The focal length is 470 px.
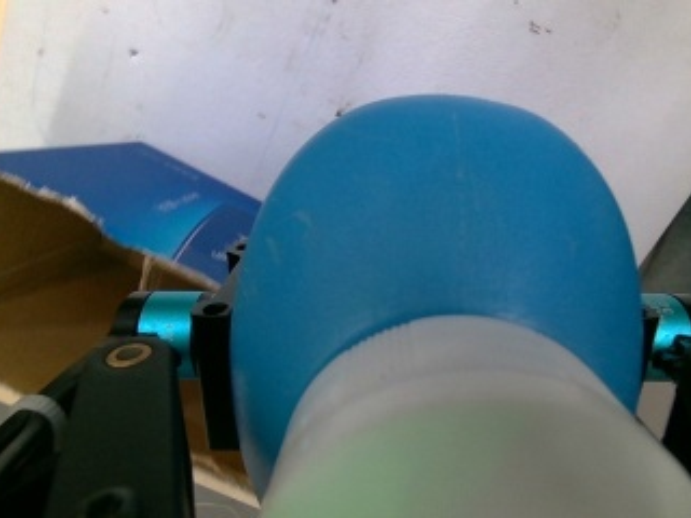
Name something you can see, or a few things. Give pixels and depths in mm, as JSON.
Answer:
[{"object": "box", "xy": [44, 281], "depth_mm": 310}]

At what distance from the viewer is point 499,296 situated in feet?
0.26

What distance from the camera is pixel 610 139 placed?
0.34 m

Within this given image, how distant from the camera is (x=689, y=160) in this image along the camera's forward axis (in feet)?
1.10

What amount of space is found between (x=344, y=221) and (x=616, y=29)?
33.7 centimetres

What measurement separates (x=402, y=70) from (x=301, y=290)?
11.56 inches

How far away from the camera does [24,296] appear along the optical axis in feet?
0.95

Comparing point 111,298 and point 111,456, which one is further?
point 111,298

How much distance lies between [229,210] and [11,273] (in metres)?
0.13

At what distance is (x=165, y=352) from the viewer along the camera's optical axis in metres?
0.09

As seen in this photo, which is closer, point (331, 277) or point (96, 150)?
point (331, 277)

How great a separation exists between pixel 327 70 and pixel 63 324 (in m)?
0.24

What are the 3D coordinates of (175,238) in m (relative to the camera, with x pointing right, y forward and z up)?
(-0.084, 0.234, 0.010)

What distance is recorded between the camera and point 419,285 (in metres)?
0.08

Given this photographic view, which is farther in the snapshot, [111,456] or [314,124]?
[314,124]

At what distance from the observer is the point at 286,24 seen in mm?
333

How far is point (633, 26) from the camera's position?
1.037ft

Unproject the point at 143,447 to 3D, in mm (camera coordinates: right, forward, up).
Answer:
(-27, 64, -26)
